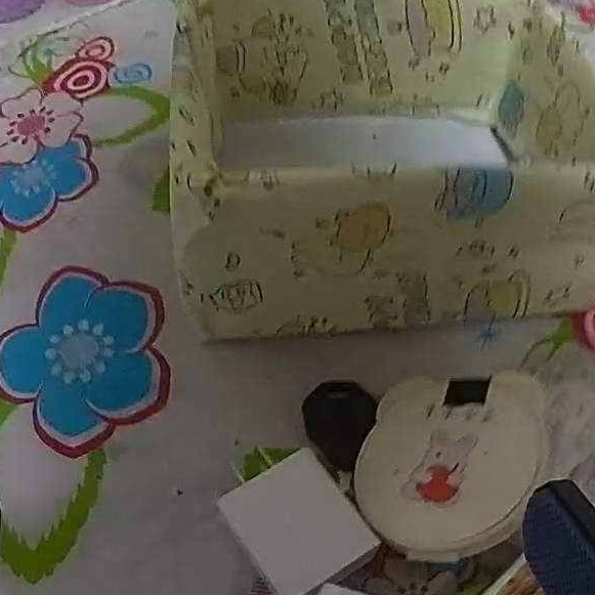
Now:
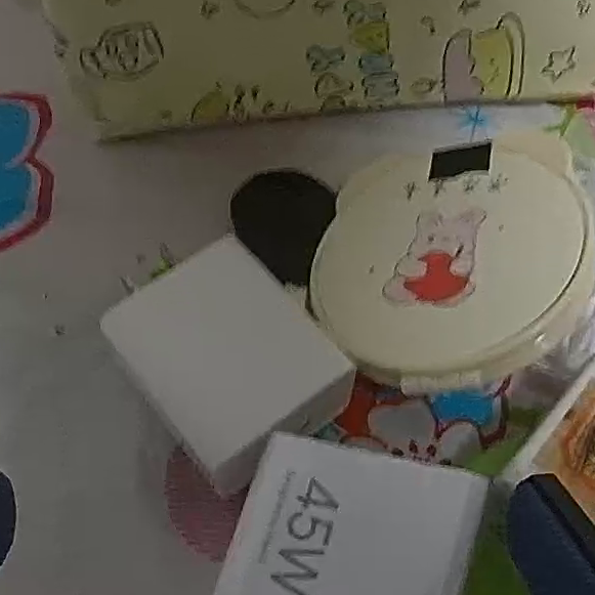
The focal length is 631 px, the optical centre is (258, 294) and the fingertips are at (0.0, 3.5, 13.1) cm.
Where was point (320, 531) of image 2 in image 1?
out of view
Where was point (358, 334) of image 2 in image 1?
[383, 517]
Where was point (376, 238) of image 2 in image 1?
[401, 447]
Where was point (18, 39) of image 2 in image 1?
[129, 224]
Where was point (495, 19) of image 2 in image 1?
[508, 275]
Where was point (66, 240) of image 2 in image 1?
[181, 421]
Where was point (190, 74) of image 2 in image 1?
[280, 310]
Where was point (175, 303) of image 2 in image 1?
[270, 497]
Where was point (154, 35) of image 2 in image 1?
[257, 288]
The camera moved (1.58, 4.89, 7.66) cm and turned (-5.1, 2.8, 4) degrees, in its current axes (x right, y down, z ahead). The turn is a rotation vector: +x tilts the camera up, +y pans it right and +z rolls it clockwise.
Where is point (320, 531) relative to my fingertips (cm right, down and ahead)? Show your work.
In image 1: out of view, so can't triangulate
Depth ≈ 11.0 cm
Right of the camera ≈ 1.1 cm
Down from the camera ≈ 4.4 cm
From the fingertips = (right, down, depth) - fingertips = (1.1, 4.4, 11.0) - (0.0, 3.5, 13.1) = (1.1, 0.9, -2.1) cm
If I closed now, would that point be between the fingertips? yes
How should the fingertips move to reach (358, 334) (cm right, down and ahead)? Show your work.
In image 1: (383, 517)
Lens distortion: too large to triangulate
Depth ≈ 14.6 cm
Right of the camera = (x - centre x) × depth / focal length = (358 - 258) × 14.6 / 631 = 2.3 cm
Down from the camera = (y - centre y) × depth / focal length = (334 - 294) × 14.6 / 631 = 0.9 cm
From the fingertips = (right, down, depth) - fingertips = (2.3, 0.9, 14.6) - (0.0, 3.5, 13.1) = (2.3, -2.6, 1.5) cm
If I closed now, would that point be between the fingertips? no
